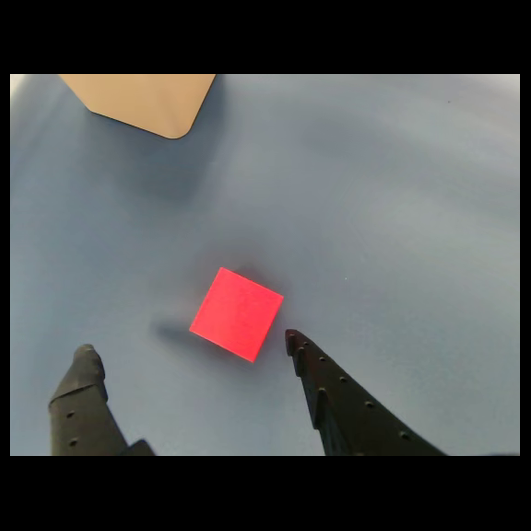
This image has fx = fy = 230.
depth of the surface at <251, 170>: 167 mm
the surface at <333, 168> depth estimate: 170 mm
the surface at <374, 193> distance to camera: 170 mm
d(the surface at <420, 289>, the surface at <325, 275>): 65 mm
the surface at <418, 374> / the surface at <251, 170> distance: 180 mm
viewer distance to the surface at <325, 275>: 163 mm
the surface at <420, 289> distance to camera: 165 mm
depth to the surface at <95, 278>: 152 mm
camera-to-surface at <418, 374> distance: 160 mm
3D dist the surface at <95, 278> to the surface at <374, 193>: 209 mm
